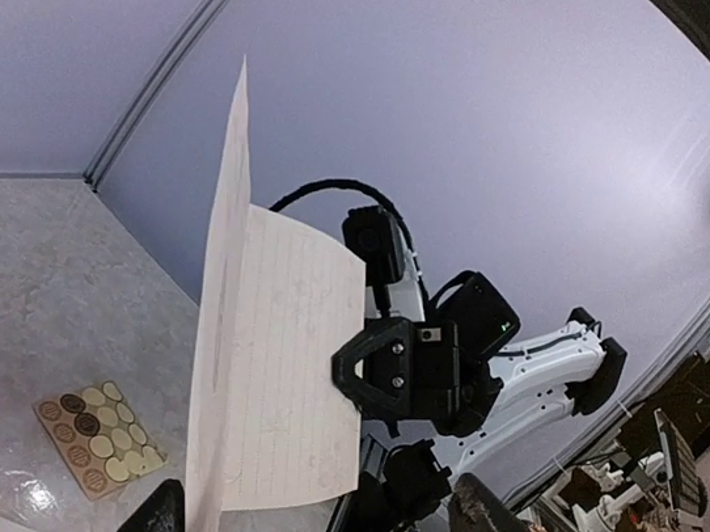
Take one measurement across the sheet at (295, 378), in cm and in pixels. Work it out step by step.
True size ≈ 14.0 cm
Edge pixels: (290, 505), (303, 224)
Apparent size = √((303 − 290)² + (505 − 224)²) = 281 px
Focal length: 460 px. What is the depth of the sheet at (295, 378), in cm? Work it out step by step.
Distance = focal length × true size / apparent size = 460 × 14.0 / 281 = 22.9 cm
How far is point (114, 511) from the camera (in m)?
0.362
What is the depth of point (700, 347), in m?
0.592
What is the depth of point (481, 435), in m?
0.521
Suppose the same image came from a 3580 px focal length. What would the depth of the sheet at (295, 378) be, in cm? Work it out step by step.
Distance = focal length × true size / apparent size = 3580 × 14.0 / 281 = 178.4 cm
